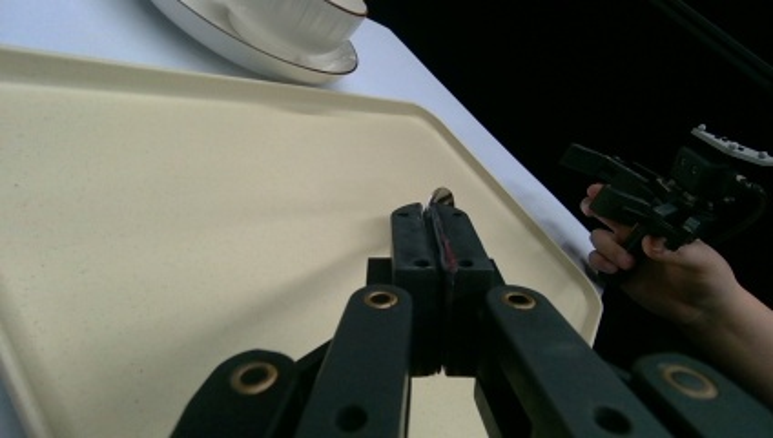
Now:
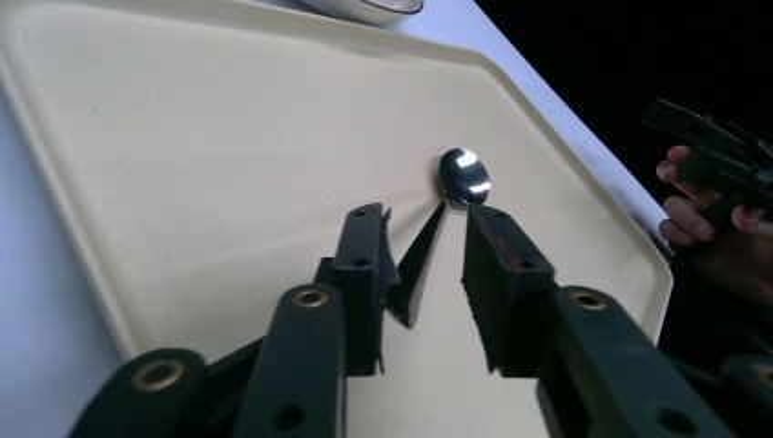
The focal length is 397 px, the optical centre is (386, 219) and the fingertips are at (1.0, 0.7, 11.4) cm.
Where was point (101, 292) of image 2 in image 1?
[9, 375]
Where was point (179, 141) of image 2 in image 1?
[106, 210]
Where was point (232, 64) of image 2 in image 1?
[165, 131]
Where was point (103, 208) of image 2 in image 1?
[19, 285]
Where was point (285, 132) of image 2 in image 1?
[218, 194]
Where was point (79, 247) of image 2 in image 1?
out of view
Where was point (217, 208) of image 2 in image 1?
[144, 275]
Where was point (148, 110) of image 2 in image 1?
[74, 182]
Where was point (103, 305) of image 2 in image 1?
[9, 387]
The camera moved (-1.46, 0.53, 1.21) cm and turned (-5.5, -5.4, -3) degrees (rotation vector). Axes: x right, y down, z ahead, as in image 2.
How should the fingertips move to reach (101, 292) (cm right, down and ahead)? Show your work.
In image 1: (9, 375)
Lens distortion: small, but the shift is too small to rely on once the turn is undone
Depth ≈ 9.4 cm
Right of the camera = (x - centre x) × depth / focal length = (101 - 386) × 9.4 / 397 = -6.7 cm
Down from the camera = (y - centre y) × depth / focal length = (292 - 219) × 9.4 / 397 = 1.7 cm
Offset = (right, down, depth) - fingertips = (-6.7, 1.7, 9.4) - (1.0, 0.7, 11.4) = (-7.7, 1.0, -2.0) cm
Is that point where the fingertips would close? no
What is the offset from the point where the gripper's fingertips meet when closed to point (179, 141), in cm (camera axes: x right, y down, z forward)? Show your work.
In image 1: (106, 210)
Lens distortion: small
With the camera's turn undone = (106, 210) rotated by (5.5, 5.4, 3) degrees = (158, 160)
Parallax in x = 158 - 179 = -21 px
Pixels from centre = 158 - 386 = -228 px
Depth = (focal length × move right - pixels from centre × move ahead) / parallax = (397 × (-1.46) - (-228) × 1.21) / (-21) = (-579.62 - (-275.88)) / (-21) = -303.74 / (-21) = 14.5 cm
Right of the camera = (x - centre x) × depth / focal length = (179 - 386) × 14.5 / 397 = -7.6 cm
Down from the camera = (y - centre y) × depth / focal length = (141 - 219) × 14.5 / 397 = -2.8 cm
Offset = (right, down, depth) - fingertips = (-7.6, -2.8, 14.5) - (1.0, 0.7, 11.4) = (-8.6, -3.5, 3.1) cm
Is that point where the fingertips would close? no
